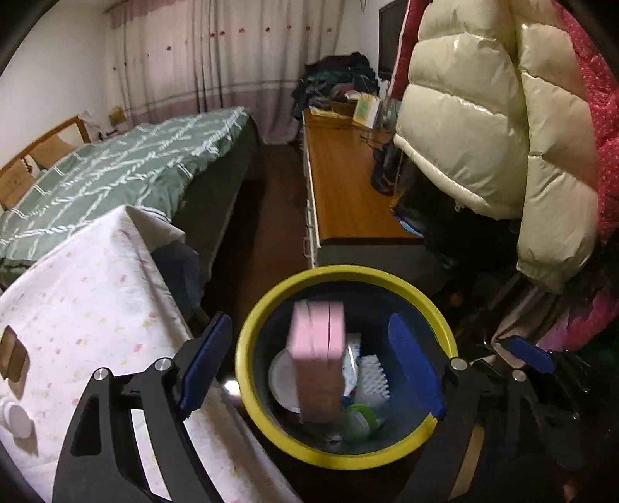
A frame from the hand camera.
Question: I want to know how far the wooden cabinet @ (x=341, y=181) is from the camera.
Answer: The distance from the camera to the wooden cabinet @ (x=341, y=181) is 0.742 metres.

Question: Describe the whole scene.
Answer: A cluttered bedroom has a bed with a green and white patterned cover, pale curtains, and a long wooden-topped piece of furniture with clothes piled at its far end. In front, a yellow-rimmed bin holds a pink box and other items, between a table with a pale spotted cloth and a puffy cream jacket hanging on the right. Dark gripper fingers with blue tips reach in from the bottom.

Question: Along the optical axis, what's the offset from pixel (x=457, y=263) to pixel (x=281, y=132)?
Answer: Taking pixel (x=457, y=263) as the reference, pixel (x=281, y=132) is farther away by 2.179 metres.

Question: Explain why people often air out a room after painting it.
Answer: Fresh air clears the paint fumes and helps the paint dry.

Question: depth of the green-quilted bed @ (x=128, y=170)
Answer: Relative to the camera, the green-quilted bed @ (x=128, y=170) sits at a depth of 0.889 metres.

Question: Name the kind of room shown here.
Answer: This is a bedroom.

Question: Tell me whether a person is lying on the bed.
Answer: No, nobody is lying on the bed.

